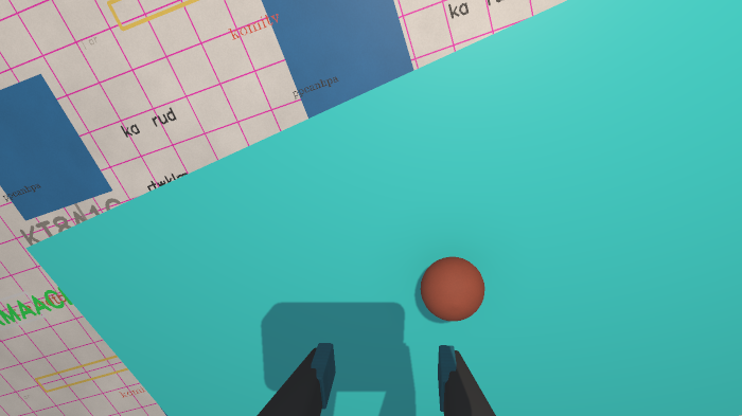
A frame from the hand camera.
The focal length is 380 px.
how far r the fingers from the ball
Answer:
8.5 cm
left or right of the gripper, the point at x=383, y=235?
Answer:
Left
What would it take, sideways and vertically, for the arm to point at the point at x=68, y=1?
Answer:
17.4 cm left and 13.1 cm up
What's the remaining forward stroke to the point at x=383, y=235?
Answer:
11.4 cm
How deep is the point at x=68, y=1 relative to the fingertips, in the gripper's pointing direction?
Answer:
11.8 cm
